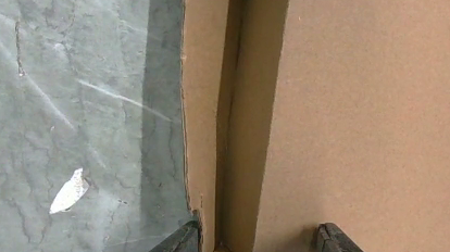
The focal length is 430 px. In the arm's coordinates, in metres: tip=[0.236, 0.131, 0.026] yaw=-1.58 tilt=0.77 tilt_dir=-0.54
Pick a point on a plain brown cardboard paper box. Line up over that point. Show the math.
Plain brown cardboard paper box: at (390, 59)
Where the gripper would land: (267, 226)
Gap right in the image ≈ 0.043 m
Gap up in the image ≈ 0.057 m
Image right, in the arm's axes = (cos(yaw), sin(yaw)) = (cos(-1.58), sin(-1.58)) = (-0.009, -1.000)
Image up, in the arm's axes = (-sin(yaw), cos(yaw)) = (1.000, -0.009)
Move = gap right × image right + gap up × image up = 0.043 × (-0.009, -1.000) + 0.057 × (1.000, -0.009) = (0.057, -0.044) m
New position = tip + move = (0.236, 0.131) + (0.057, -0.044) = (0.293, 0.087) m
Distance to move = √(0.057² + (-0.044)²) = 0.072 m
Lined up before the move (within 0.02 m)? 0.072 ≥ 0.02, so no
